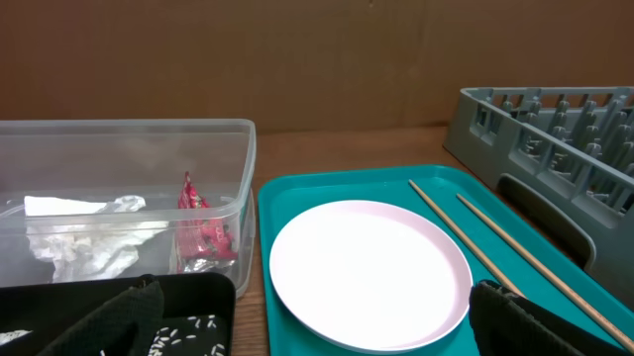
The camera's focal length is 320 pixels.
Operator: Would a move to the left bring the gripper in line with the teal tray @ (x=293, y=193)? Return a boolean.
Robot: True
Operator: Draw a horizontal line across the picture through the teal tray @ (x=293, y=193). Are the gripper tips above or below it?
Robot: Below.
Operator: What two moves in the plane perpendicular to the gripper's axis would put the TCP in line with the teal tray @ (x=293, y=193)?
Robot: 0.032 metres to the left, 0.133 metres down.
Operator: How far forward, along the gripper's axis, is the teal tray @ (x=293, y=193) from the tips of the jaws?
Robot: 0.306 metres.
